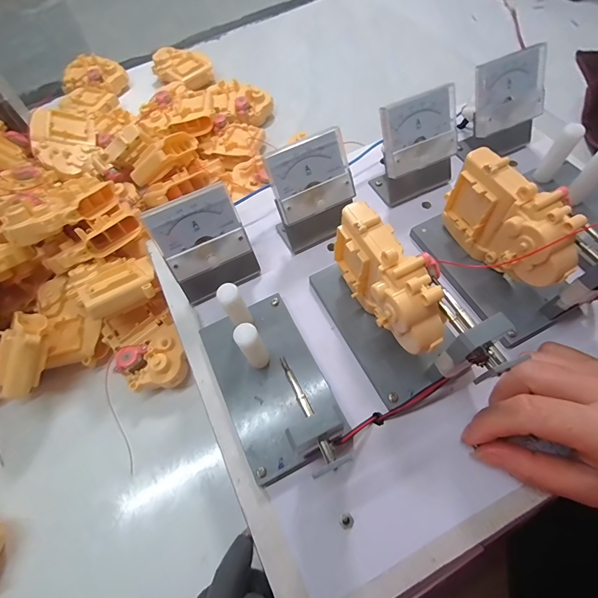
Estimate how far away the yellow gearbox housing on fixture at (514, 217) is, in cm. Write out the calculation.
Opposite edges: (445, 196), (578, 265)
Actual span ≈ 10.6 cm
Span in the image = √((578 − 445)² + (265 − 196)²) = 150 px
Focal length ≈ 350 px
Depth = focal length × actual span / span in the image = 350 × 10.6 / 150 = 24.7 cm
